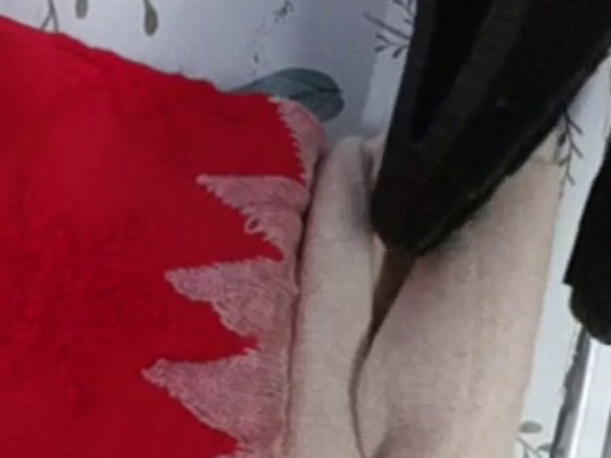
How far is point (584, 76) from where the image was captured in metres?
0.068

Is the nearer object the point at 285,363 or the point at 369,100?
the point at 285,363

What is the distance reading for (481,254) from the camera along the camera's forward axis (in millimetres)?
92

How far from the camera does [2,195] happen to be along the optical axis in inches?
3.46

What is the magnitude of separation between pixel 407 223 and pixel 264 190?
23mm

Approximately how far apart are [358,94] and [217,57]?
0.090 ft

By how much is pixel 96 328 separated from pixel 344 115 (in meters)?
0.060

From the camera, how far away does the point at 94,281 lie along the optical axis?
0.089m

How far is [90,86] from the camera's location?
97mm

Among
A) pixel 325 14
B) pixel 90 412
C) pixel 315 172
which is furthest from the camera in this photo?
pixel 325 14

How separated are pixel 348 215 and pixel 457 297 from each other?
0.021 metres

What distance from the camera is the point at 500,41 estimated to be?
0.229ft

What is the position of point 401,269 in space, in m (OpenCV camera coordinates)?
(0.014, 0.006, 0.099)

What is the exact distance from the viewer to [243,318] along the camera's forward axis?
0.305 ft

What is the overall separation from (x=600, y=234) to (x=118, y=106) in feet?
0.267

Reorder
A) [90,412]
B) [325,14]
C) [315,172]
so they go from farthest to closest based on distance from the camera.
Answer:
[325,14] > [315,172] > [90,412]

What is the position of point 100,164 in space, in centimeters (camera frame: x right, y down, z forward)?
(-3.0, -0.9, 9.4)

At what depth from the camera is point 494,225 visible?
0.303ft

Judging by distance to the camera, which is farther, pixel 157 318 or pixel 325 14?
pixel 325 14

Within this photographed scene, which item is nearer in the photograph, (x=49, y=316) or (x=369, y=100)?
(x=49, y=316)

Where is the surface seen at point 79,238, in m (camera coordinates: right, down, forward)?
(-0.032, 0.001, 0.090)

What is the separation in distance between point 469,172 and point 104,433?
0.058 metres

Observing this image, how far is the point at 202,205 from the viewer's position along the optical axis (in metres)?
0.096
